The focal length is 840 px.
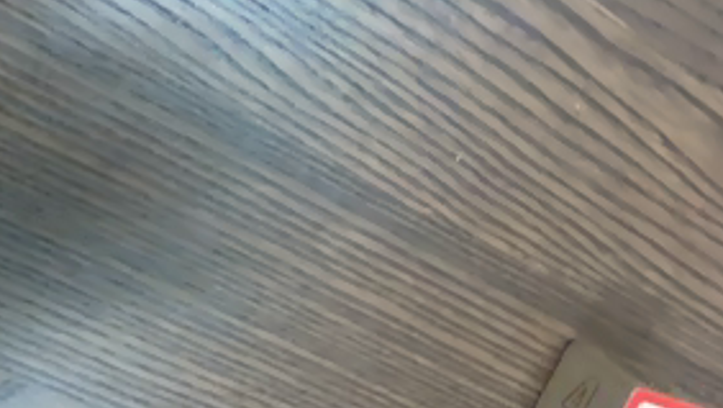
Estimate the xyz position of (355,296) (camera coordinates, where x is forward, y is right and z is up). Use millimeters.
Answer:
(243, -3, -26)

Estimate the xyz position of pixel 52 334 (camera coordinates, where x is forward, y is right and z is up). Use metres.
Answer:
(0.212, -0.082, -0.035)

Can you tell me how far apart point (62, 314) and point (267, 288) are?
57 millimetres

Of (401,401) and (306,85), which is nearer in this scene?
(306,85)

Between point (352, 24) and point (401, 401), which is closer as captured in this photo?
point (352, 24)

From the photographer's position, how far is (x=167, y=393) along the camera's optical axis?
0.23 m

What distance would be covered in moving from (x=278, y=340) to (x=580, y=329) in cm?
9.9

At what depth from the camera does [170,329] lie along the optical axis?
22.5 centimetres

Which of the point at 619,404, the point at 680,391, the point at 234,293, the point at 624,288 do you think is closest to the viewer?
the point at 234,293

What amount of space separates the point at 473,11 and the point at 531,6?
18 mm

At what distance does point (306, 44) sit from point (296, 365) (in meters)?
0.09

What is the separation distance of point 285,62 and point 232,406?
0.328 ft

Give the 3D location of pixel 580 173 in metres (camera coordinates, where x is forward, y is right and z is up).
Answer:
(0.259, 0.063, 0.009)

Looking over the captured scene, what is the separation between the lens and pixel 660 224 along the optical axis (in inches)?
10.85

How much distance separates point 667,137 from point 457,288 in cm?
7.8

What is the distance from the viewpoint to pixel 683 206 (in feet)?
0.91

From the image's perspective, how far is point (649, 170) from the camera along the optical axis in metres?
0.27

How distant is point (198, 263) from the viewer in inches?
8.74

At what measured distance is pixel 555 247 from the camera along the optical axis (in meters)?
0.26

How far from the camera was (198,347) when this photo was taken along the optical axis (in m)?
0.23

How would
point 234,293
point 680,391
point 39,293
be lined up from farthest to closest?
1. point 680,391
2. point 234,293
3. point 39,293

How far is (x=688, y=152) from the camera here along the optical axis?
0.27 meters

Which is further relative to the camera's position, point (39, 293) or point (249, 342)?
point (249, 342)
